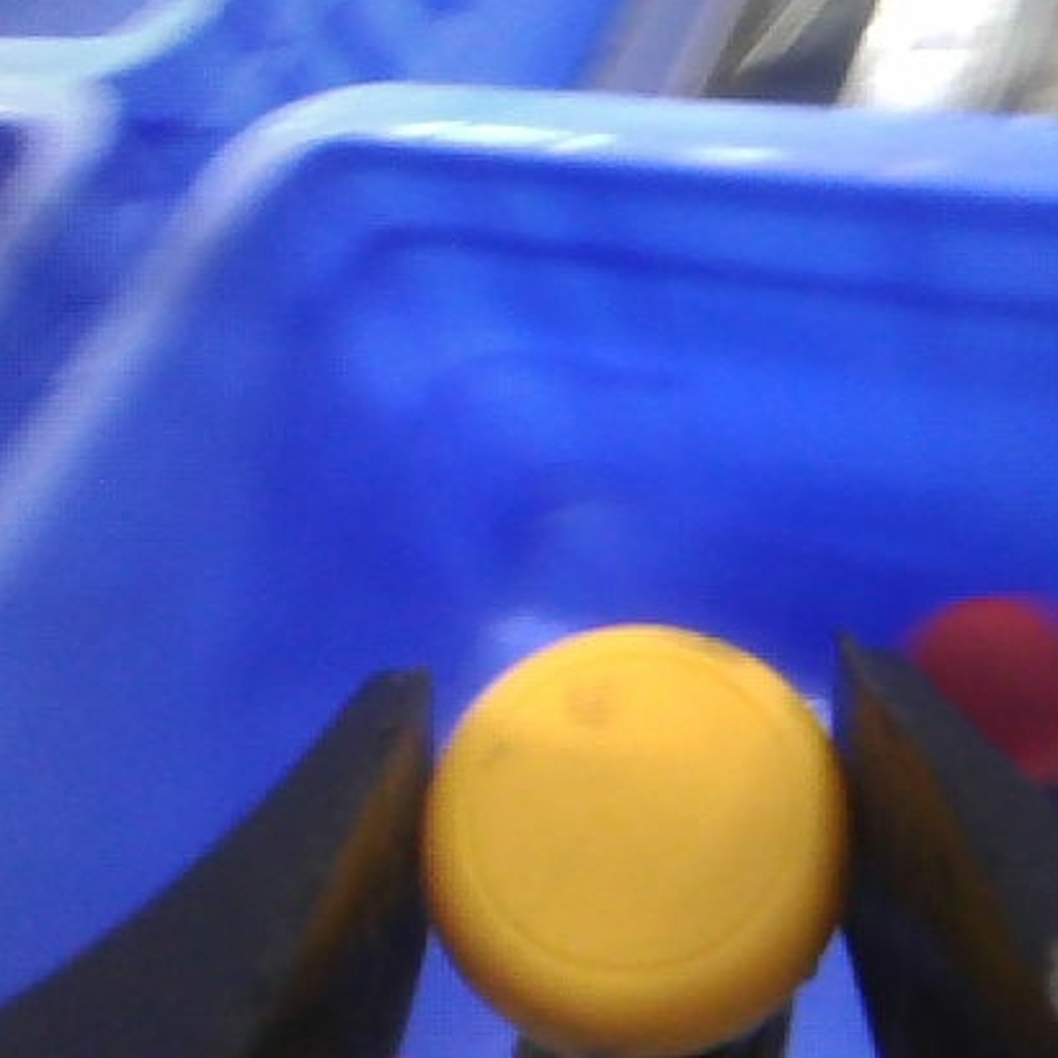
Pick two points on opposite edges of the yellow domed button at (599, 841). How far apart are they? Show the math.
True size ≈ 3.2 cm
Opposite edges: (427, 841), (845, 841)
Size in the image = 845 - 427 = 418 px
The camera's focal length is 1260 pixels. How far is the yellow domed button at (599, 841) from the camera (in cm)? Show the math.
Distance = focal length · true size / size in the image = 1260 · 3.2 / 418 = 9.6 cm
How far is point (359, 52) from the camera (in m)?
0.356
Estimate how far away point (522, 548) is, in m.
0.352
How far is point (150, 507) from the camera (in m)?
0.238
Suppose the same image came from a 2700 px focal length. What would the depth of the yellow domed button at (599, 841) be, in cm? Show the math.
Distance = focal length · true size / size in the image = 2700 · 3.2 / 418 = 20.7 cm
